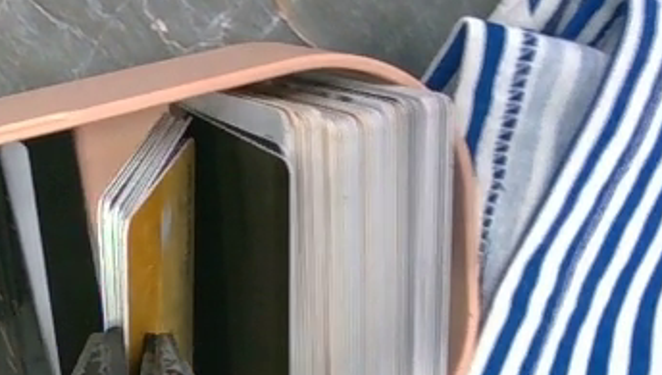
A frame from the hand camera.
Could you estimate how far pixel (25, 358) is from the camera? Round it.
~0.19 m

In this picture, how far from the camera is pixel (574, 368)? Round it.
~0.22 m

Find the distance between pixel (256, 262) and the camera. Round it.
~0.16 m

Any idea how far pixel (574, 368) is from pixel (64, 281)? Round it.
~0.13 m

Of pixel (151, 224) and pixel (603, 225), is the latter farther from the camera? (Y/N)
Y

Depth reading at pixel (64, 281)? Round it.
~0.19 m

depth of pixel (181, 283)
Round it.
~0.17 m

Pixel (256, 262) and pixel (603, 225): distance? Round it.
~0.10 m

